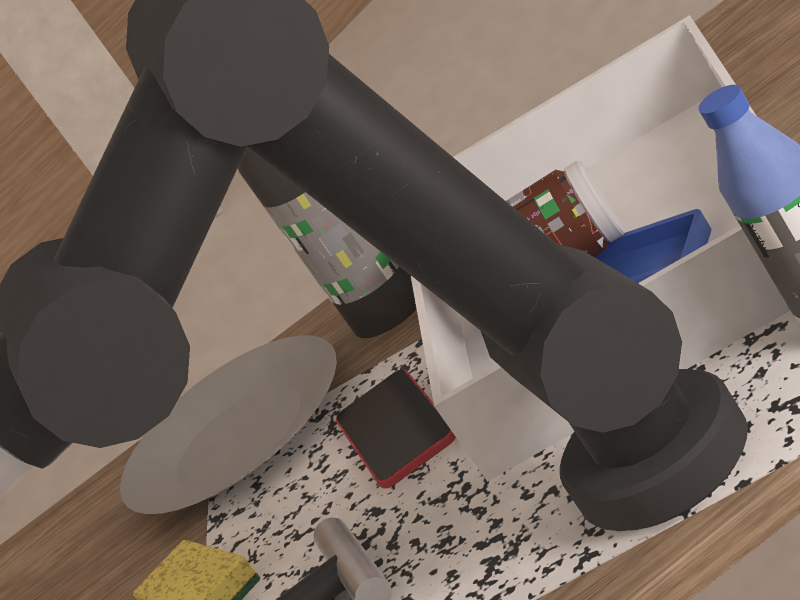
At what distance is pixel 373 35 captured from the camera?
5173 mm

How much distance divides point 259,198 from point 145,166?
0.584 meters

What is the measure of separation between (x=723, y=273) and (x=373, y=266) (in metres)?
0.414

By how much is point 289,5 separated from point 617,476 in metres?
0.388

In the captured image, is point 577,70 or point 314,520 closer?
point 314,520

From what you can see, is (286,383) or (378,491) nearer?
(378,491)

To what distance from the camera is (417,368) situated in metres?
1.654

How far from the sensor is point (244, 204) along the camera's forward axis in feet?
15.409

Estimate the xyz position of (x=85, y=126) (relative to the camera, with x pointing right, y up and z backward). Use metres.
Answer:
(-0.721, 0.398, -4.573)

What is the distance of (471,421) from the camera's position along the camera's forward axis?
1.427 m

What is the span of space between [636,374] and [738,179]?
5.82 inches

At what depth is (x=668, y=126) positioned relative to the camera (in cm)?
175.0

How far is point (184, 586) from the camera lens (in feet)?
4.988

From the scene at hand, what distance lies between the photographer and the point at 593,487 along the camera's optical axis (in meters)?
1.299

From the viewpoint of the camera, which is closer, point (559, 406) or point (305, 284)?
point (559, 406)

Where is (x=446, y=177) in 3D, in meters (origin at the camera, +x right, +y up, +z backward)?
(0.028, 0.074, -1.200)

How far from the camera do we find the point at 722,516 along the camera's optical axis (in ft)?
4.134
